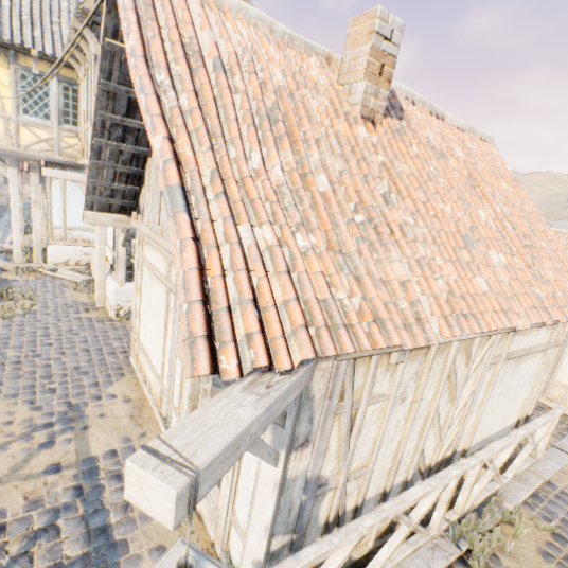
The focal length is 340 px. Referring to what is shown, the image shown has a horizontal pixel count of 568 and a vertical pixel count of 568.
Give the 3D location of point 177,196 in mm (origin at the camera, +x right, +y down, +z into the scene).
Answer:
(-715, -577, 2303)

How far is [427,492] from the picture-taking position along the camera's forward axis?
11.9 feet

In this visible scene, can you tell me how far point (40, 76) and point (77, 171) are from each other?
288cm

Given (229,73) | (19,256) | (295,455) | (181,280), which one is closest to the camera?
(181,280)

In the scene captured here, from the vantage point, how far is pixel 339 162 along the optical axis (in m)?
3.78

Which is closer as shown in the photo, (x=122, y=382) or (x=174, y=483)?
(x=174, y=483)

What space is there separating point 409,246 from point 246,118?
209 centimetres

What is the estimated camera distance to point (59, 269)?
493 inches

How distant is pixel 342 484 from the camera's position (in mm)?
3181

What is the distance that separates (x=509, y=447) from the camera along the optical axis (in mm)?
5071

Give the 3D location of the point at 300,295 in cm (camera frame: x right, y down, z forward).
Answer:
(12, 9, 251)

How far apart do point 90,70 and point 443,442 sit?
11.0m

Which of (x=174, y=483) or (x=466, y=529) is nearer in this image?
(x=174, y=483)

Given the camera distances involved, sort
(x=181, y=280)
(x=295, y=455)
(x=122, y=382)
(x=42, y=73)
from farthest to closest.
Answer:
(x=42, y=73) → (x=122, y=382) → (x=295, y=455) → (x=181, y=280)

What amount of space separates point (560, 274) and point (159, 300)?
6822mm

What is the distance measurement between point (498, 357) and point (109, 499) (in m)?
5.32

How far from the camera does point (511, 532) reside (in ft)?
15.4

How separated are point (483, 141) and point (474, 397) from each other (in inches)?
226

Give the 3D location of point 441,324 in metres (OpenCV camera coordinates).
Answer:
(1.50, 0.40, 3.23)

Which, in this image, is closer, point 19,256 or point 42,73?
point 42,73

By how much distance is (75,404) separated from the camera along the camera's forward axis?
575cm

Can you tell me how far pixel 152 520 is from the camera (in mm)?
3933

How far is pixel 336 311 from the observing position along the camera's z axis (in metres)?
2.55
